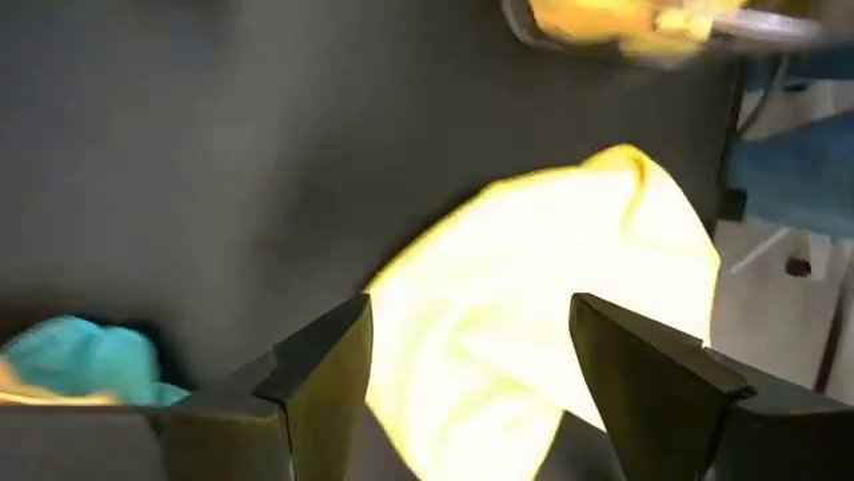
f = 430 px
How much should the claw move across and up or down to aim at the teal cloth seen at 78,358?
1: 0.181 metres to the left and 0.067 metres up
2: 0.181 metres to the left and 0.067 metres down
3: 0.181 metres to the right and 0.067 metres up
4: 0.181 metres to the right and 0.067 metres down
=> 2
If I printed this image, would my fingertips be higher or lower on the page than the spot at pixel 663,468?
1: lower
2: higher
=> 2
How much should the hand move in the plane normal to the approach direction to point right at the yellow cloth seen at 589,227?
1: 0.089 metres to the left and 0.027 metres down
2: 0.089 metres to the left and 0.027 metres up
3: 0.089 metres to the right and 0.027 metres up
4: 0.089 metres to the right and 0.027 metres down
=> 4
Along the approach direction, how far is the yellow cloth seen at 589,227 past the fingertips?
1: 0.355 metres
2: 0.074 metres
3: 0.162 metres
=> 3
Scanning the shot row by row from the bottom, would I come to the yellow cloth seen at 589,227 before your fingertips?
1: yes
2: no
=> 2
